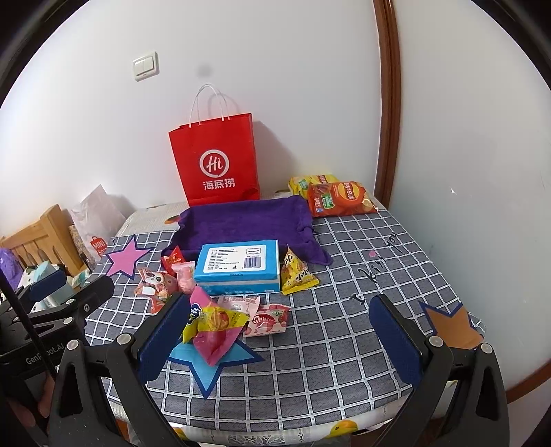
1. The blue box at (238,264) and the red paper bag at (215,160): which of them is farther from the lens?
red paper bag
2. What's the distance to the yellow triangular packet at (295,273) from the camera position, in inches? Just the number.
14.8
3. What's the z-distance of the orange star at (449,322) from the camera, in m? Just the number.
0.274
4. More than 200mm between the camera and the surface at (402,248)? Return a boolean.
True
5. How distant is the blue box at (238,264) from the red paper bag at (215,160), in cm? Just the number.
32.1
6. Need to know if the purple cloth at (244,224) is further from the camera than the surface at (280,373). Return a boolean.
True
